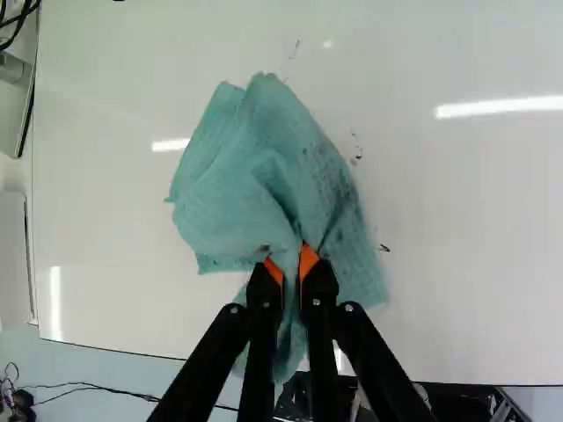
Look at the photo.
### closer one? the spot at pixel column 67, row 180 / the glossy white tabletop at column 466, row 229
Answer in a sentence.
Looking at the spot at pixel column 67, row 180 and the glossy white tabletop at column 466, row 229, the camera sits closer to the glossy white tabletop at column 466, row 229.

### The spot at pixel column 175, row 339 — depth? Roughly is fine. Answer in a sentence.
Relative to the camera, the spot at pixel column 175, row 339 sits at a depth of 237 mm.

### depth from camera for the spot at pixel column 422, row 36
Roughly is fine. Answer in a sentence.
From the viewpoint of this photo, the spot at pixel column 422, row 36 is 184 mm away.

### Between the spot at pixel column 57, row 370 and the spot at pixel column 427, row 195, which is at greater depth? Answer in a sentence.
Comparing how far the spot at pixel column 57, row 370 and the spot at pixel column 427, row 195 are from the camera, the farther is the spot at pixel column 57, row 370.

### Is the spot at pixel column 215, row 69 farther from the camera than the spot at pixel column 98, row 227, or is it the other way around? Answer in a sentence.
For the spot at pixel column 215, row 69 versus the spot at pixel column 98, row 227, the deeper object is the spot at pixel column 98, row 227.

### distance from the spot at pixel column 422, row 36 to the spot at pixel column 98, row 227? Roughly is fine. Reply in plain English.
Straight-line distance, the spot at pixel column 422, row 36 to the spot at pixel column 98, row 227: 414 mm.

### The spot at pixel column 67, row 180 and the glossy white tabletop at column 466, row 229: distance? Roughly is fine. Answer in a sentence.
The real-world distance between the spot at pixel column 67, row 180 and the glossy white tabletop at column 466, row 229 is approximately 472 mm.

